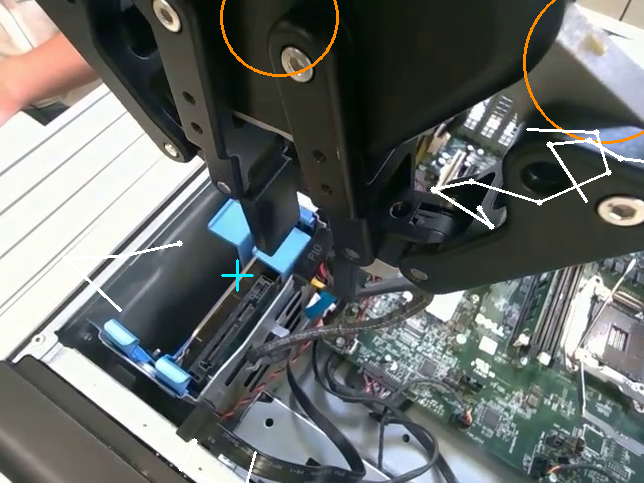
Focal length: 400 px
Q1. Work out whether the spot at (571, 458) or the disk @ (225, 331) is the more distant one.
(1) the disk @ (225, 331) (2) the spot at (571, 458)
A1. 2

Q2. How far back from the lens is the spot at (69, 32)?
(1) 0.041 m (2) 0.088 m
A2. 2

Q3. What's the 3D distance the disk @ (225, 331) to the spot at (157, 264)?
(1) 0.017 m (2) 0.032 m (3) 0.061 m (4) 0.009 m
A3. 3

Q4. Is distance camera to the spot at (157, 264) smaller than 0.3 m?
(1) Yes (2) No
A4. 1

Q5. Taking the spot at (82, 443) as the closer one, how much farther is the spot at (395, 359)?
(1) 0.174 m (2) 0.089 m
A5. 1

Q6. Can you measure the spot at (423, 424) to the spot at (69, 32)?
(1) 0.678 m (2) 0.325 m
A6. 2

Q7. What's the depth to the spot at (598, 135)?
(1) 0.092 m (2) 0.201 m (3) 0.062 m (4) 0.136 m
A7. 3

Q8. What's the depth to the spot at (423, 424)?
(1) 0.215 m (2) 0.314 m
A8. 2

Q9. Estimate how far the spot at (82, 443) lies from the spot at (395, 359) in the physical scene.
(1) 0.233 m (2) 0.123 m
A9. 1

